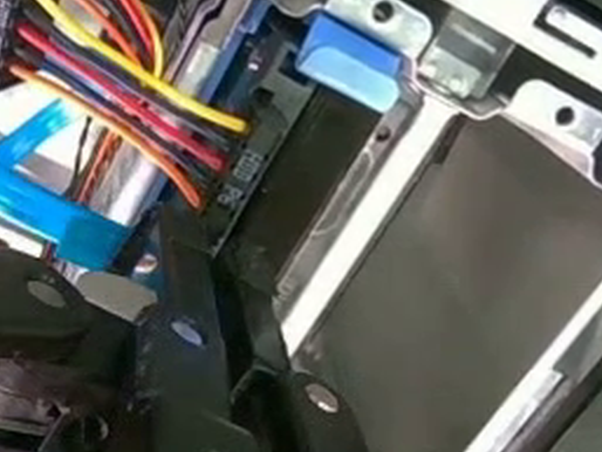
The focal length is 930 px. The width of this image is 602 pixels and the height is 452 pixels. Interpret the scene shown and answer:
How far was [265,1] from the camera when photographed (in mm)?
165

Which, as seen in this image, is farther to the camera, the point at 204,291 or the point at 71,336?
the point at 204,291

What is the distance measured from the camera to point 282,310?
179 mm

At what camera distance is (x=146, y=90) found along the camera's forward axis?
16.0 centimetres

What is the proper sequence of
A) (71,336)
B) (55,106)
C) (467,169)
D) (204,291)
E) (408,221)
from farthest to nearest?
1. (408,221)
2. (467,169)
3. (55,106)
4. (204,291)
5. (71,336)

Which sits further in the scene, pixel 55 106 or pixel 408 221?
pixel 408 221

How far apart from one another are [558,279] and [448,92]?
5.5cm

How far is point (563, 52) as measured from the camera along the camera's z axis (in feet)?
0.501

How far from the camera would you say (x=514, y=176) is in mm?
257

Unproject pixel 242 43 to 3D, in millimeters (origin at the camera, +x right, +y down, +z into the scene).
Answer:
(-11, -32, 167)

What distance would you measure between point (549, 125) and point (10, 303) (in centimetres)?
10.1

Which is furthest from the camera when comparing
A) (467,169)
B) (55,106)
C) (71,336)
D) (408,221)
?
(408,221)

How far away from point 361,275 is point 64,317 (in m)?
0.232

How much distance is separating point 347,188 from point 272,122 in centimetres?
2.2

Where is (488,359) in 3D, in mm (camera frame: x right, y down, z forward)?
(42, 31, 222)

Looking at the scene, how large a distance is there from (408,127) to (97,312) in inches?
2.89

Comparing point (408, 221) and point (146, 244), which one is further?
point (408, 221)

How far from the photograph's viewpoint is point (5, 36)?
0.521 feet

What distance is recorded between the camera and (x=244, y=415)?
13.0 cm

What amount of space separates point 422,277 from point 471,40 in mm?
130

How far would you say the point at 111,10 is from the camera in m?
0.202

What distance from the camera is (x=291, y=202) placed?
17.2cm

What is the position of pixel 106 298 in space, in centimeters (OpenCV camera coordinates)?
(-2.6, 1.0, 12.5)
